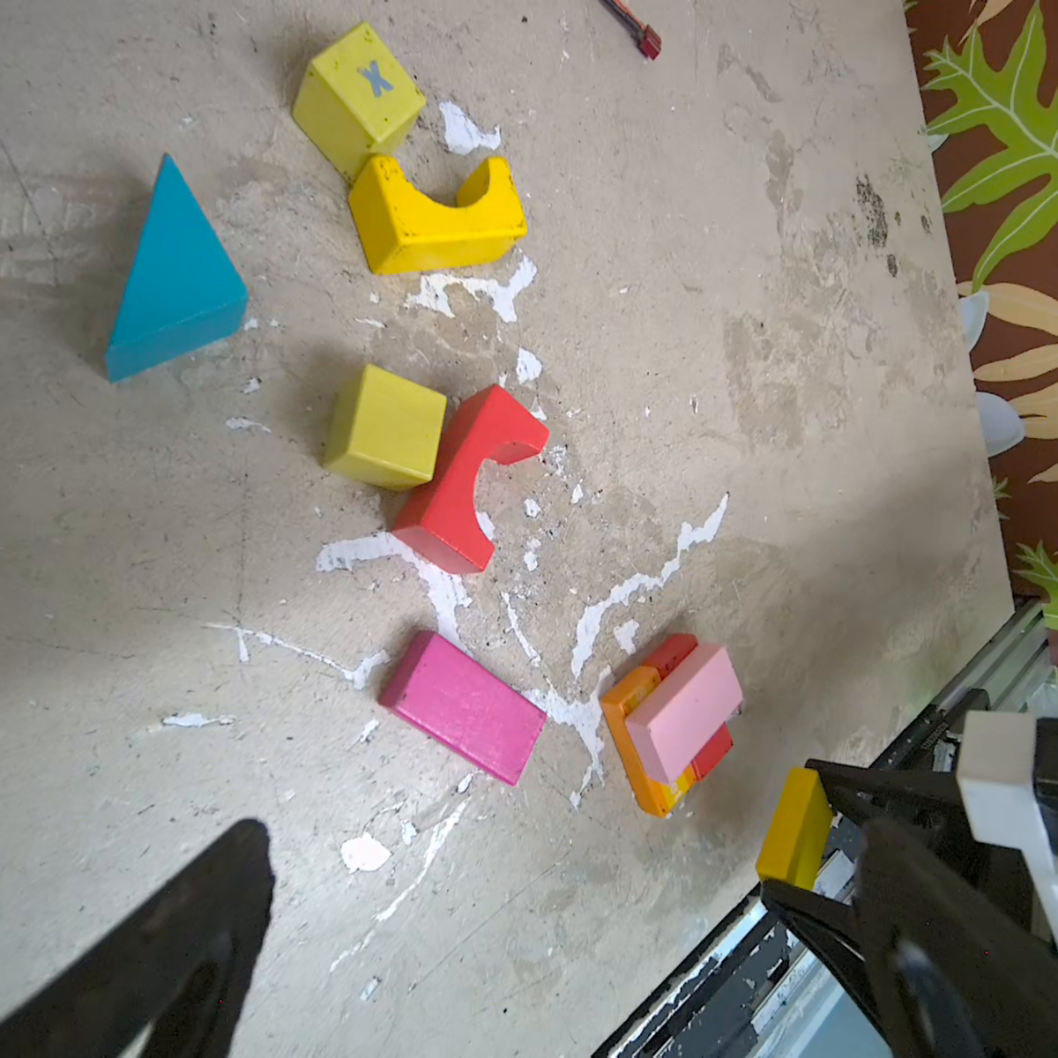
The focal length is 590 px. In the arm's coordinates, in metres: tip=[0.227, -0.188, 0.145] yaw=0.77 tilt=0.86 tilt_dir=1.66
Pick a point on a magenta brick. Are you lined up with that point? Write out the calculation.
Magenta brick: pixel (440, 692)
Where the gripper would land if lowered vertically: (321, 740)
Offset right in the image ≈ 0.036 m
Offset up in the image ≈ 0.014 m
Image right, in the arm's axes = (cos(yaw), sin(yaw)) = (cos(0.77), sin(0.77)) = (0.718, 0.696)
Image up, in the arm's axes = (-sin(yaw), cos(yaw)) = (-0.696, 0.718)
Move = offset right × image right + offset up × image up = 0.036 × (0.718, 0.696) + 0.014 × (-0.696, 0.718) = (0.016, 0.035) m
New position = tip + move = (0.227, -0.188) + (0.016, 0.035) = (0.243, -0.153) m
Length of the move = √(0.016² + 0.035²) = 0.038 m
Lined up (within 0.02 m)? 0.038 ≥ 0.02, so no
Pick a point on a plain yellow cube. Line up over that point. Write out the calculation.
Plain yellow cube: pixel (387, 416)
Where the gripper would land if lowered vertically: (321, 740)
Offset right in the image ≈ 0.006 m
Offset up in the image ≈ 0.100 m
Image right, in the arm's axes = (cos(yaw), sin(yaw)) = (cos(0.77), sin(0.77)) = (0.718, 0.696)
Image up, in the arm's axes = (-sin(yaw), cos(yaw)) = (-0.696, 0.718)
Move = offset right × image right + offset up × image up = 0.006 × (0.718, 0.696) + 0.100 × (-0.696, 0.718) = (-0.065, 0.076) m
New position = tip + move = (0.227, -0.188) + (-0.065, 0.076) = (0.162, -0.112) m
Length of the move = √((-0.065)² + 0.076²) = 0.100 m
Lined up to begin with (within 0.02 m)? 0.100 ≥ 0.02, so no
